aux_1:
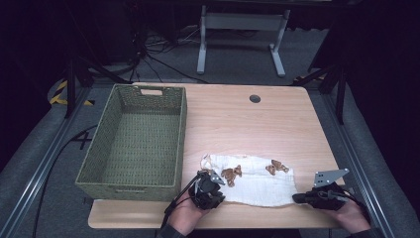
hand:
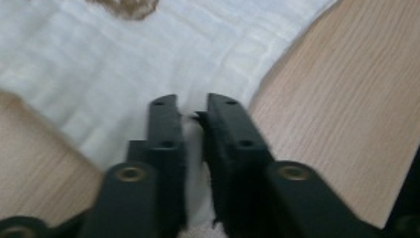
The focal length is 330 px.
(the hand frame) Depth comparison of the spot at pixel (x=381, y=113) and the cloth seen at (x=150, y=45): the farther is the spot at pixel (x=381, y=113).
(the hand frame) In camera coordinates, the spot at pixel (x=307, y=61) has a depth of 14.4 cm.
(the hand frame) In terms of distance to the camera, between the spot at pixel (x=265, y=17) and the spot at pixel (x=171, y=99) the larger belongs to the spot at pixel (x=265, y=17).
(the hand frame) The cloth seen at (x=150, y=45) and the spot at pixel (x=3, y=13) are 5.4 cm apart.
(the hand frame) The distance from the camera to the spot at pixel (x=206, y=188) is 10.3 cm.
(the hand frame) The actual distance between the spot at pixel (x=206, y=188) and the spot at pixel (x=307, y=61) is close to 7.4 cm.
